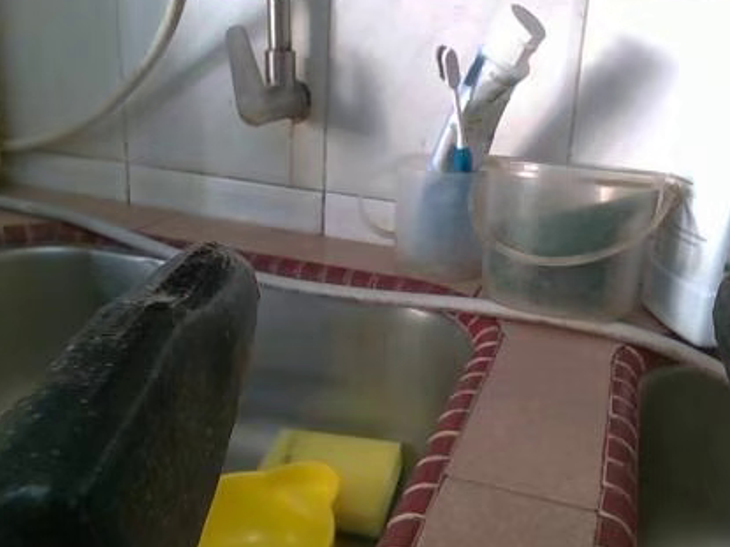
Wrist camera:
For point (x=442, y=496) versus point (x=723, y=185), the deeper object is point (x=723, y=185).
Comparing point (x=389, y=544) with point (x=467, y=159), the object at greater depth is point (x=467, y=159).
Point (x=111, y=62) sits 61 cm from the camera.
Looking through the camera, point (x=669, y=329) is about 43 cm away.
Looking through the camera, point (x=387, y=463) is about 50 cm away.
